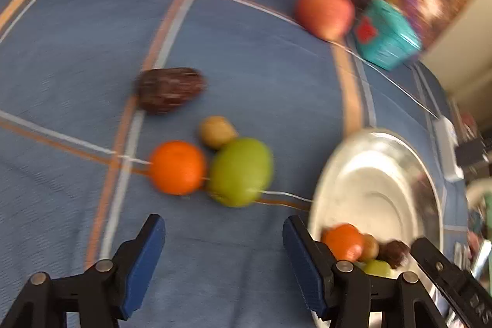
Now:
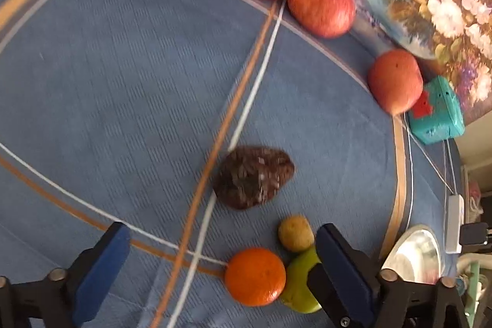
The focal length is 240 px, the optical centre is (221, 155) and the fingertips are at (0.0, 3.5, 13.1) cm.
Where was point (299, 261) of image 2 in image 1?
[222, 153]
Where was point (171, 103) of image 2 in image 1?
[107, 58]
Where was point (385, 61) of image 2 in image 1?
out of view
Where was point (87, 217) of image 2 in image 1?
[49, 141]
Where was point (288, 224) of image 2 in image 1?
[204, 121]
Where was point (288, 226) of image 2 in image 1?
[205, 122]
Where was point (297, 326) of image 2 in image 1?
[248, 236]
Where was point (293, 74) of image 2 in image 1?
[207, 21]
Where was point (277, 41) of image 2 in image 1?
[194, 2]
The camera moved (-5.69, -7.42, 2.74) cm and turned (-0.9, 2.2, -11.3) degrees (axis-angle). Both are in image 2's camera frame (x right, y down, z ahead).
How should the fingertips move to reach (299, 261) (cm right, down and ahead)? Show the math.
Same point in image 1: (222, 153)
Lens distortion: too large to triangulate
Estimated depth ≈ 13.8 cm
Right of the camera ≈ 5.1 cm
Down from the camera ≈ 6.9 cm
Offset = (right, down, depth) - fingertips = (5.1, 6.9, 13.8) - (0.0, 3.5, 13.1) = (5.1, 3.4, 0.7) cm
Between the fingers? no
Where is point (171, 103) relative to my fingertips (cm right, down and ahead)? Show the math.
Same point in image 1: (107, 58)
Lens distortion: too large to triangulate
Estimated depth ≈ 15.0 cm
Right of the camera = (x - centre x) * depth / focal length = (171 - 221) * 15.0 / 240 = -3.1 cm
Down from the camera = (y - centre y) * depth / focal length = (103 - 155) * 15.0 / 240 = -3.2 cm
Offset = (right, down, depth) - fingertips = (-3.1, -3.2, 15.0) - (0.0, 3.5, 13.1) = (-3.1, -6.7, 1.9) cm
Between the fingers? no
